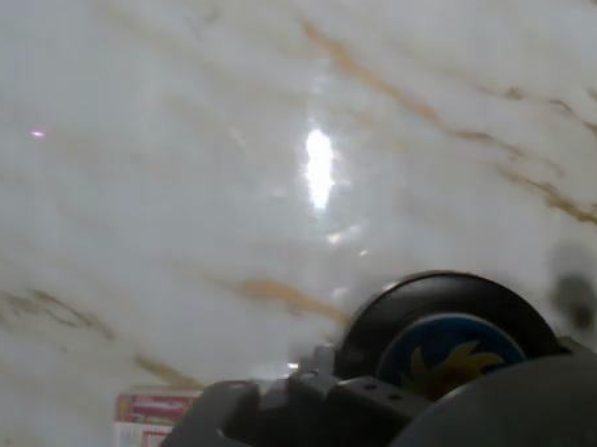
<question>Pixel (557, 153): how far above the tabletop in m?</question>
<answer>0.000</answer>
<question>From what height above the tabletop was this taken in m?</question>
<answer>0.348</answer>
